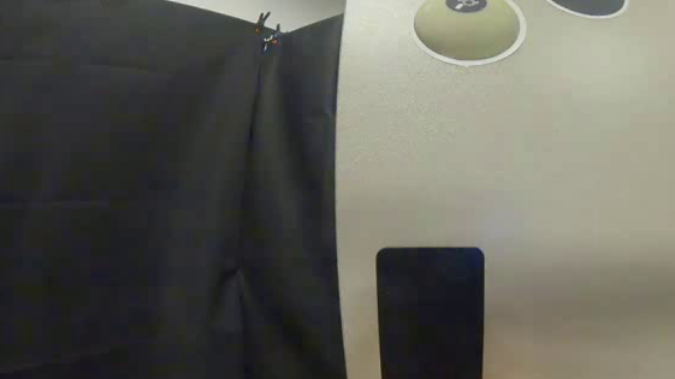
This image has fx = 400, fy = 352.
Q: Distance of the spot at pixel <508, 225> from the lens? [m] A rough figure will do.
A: ~0.14 meters
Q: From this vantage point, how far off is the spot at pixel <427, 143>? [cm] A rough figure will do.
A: ~16 centimeters
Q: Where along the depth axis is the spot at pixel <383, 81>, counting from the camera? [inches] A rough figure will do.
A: ~7 inches
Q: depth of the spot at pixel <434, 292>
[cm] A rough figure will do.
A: ~11 centimeters
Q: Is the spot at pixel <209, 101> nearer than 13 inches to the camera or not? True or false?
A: false
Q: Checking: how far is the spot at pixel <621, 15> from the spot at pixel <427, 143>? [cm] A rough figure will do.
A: ~13 centimeters
